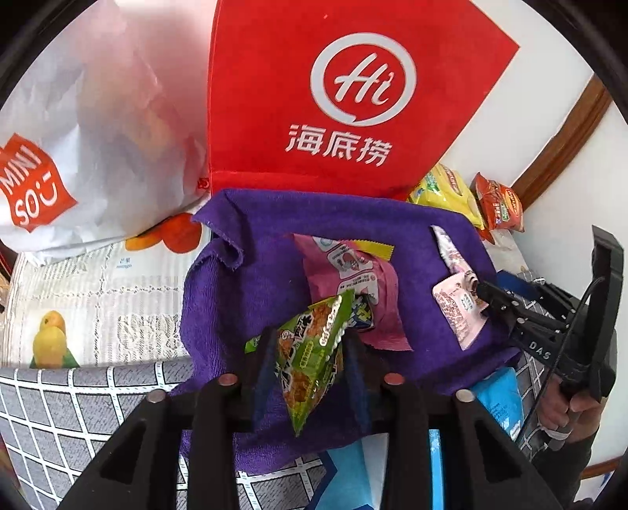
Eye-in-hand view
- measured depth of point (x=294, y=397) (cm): 11
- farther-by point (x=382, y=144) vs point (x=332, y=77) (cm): 6
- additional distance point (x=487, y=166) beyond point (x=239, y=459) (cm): 27
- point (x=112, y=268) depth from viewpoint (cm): 17
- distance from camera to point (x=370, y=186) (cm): 23
